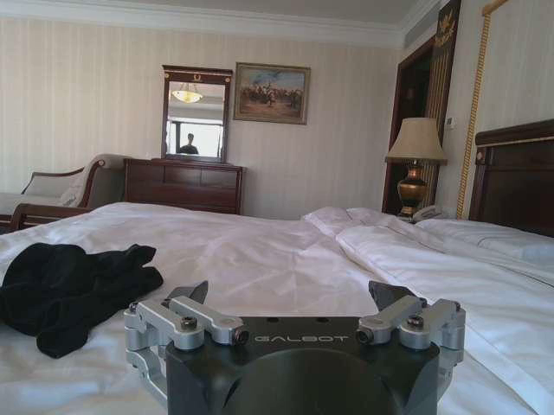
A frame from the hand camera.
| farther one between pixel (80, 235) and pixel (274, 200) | Pixel (274, 200). |
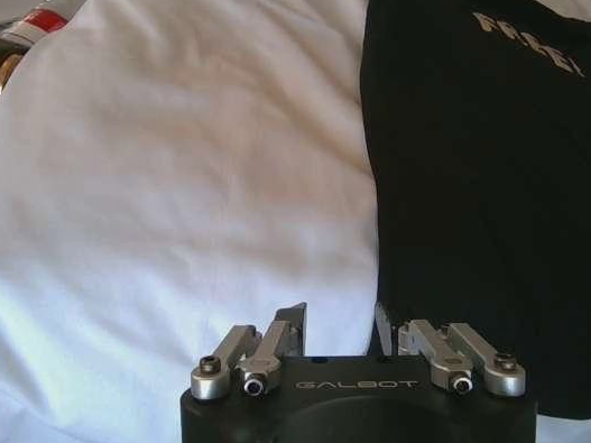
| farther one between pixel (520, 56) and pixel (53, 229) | Pixel (520, 56). |
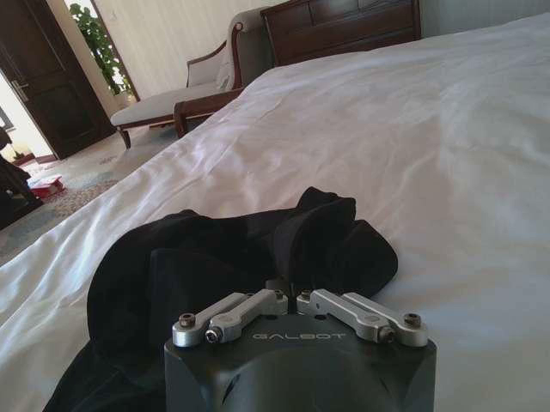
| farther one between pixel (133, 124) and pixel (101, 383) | Pixel (133, 124). |
